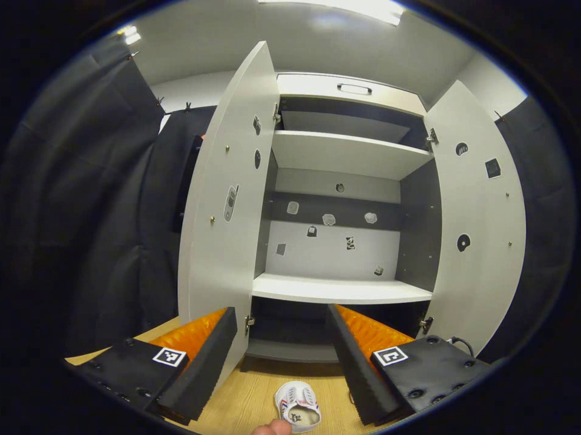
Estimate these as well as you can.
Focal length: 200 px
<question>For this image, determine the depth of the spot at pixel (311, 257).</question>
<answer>It's roughly 68.2 centimetres from the lens.</answer>
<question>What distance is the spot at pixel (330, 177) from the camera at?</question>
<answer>70.6 centimetres.</answer>
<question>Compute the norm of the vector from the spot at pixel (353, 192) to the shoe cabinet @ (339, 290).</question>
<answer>Somewhere around 40.7 centimetres.</answer>
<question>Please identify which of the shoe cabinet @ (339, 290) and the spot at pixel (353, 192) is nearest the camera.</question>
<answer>It looks like the shoe cabinet @ (339, 290) is nearer.</answer>
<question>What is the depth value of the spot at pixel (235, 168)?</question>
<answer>Around 24.6 centimetres.</answer>
